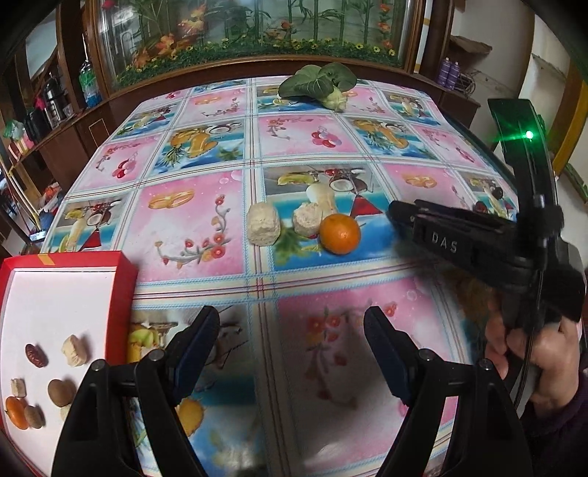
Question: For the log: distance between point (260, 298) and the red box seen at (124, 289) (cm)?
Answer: Straight line: 10.5 cm.

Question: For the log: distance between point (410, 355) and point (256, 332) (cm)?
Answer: Straight line: 9.7 cm.

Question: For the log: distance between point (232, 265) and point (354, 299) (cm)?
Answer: Straight line: 9.3 cm.

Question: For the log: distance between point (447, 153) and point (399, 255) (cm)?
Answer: Straight line: 26.9 cm.

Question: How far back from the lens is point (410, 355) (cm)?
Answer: Roughly 7.1 cm from the viewpoint.

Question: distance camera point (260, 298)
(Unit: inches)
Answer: Somewhere near 6.0 in.

